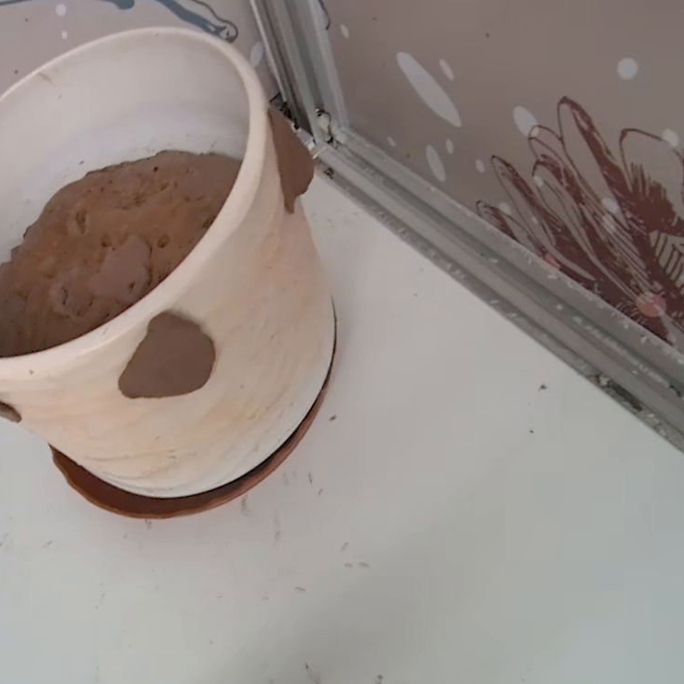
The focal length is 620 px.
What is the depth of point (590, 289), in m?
0.428
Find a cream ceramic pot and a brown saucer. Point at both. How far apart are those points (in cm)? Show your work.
Cream ceramic pot: at (149, 91), depth ≈ 36.4 cm
Brown saucer: at (136, 507), depth ≈ 38.9 cm
Difference across the image ≈ 23.0 cm
Depth difference = 38.9 - 36.4 = 2.5 cm
Distance = √(difference across the image² + depth difference²) = √(23.0² + 2.5²) = 23.1 cm
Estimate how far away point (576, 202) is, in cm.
38.7
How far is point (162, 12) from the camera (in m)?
0.504
